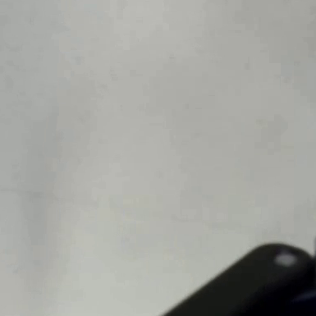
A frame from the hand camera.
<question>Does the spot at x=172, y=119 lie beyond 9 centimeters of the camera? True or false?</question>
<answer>true</answer>
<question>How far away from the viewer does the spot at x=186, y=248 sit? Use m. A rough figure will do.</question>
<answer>0.20 meters from the camera.</answer>
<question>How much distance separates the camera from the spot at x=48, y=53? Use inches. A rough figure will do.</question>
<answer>Its depth is about 6 inches.</answer>
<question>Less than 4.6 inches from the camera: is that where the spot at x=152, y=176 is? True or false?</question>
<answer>false</answer>
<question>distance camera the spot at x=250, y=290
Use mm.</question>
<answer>I'd estimate 109 millimeters.</answer>
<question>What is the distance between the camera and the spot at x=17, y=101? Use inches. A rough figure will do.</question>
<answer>It's 6 inches away.</answer>
